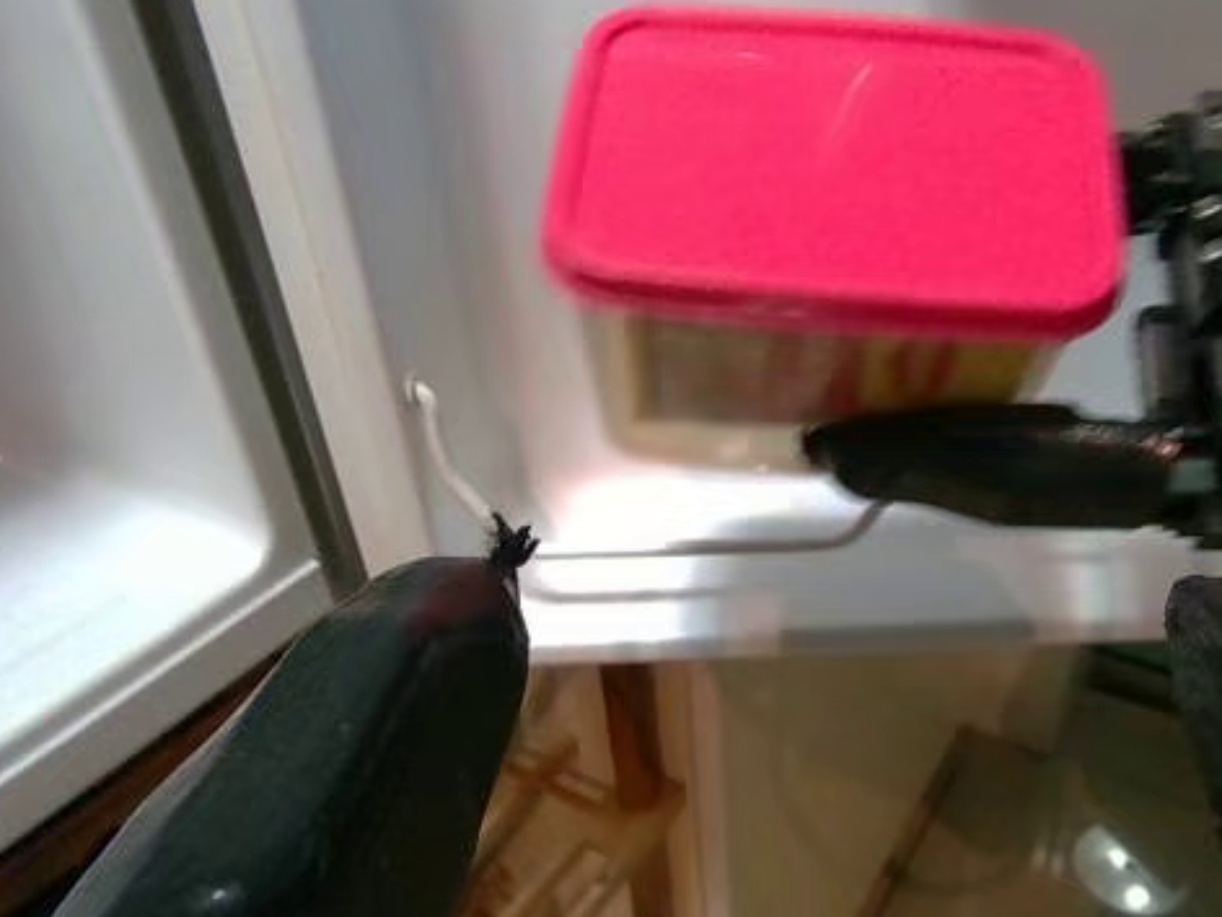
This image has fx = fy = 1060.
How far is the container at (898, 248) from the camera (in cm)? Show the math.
Actual span ≈ 9.3 cm
Edge pixels: (542, 229), (1123, 260)
Span in pixels = √((1123 − 542)² + (260 − 229)²) = 582 px
Distance from the camera = focal length × actual span ÷ span in pixels = 1060 × 9.3 ÷ 582 = 16.9 cm
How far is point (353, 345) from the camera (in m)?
0.305
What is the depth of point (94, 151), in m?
0.320
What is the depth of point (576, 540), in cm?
31.1
